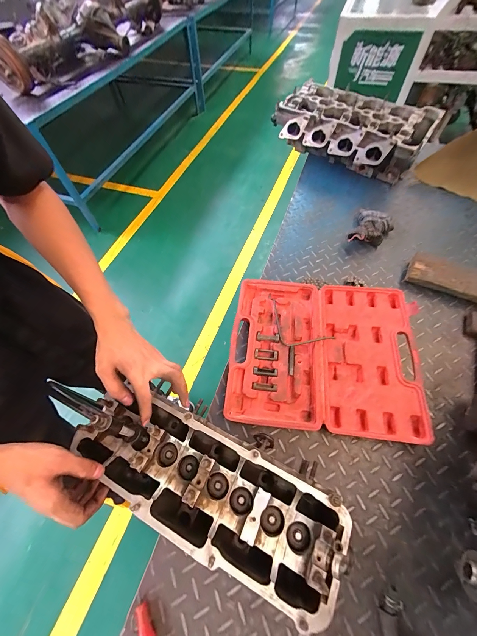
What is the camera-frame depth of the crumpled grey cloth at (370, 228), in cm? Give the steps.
Edges: (355, 220), (393, 230)
Actual size across the line of sight ~ 11.3 cm
Size in the image = sqrt((393 - 355)**2 + (230 - 220)**2) = 39 px
Focal length ~ 250 px
Depth = focal length * actual size / size in the image = 250 * 11.3 / 39 = 72.4 cm
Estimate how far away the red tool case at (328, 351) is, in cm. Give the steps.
Edges: (228, 363), (420, 363)
Actual size across the line of sight ~ 43.0 cm
Size in the image = 420 - 228 = 192 px
Depth = focal length * actual size / size in the image = 250 * 43.0 / 192 = 56.0 cm
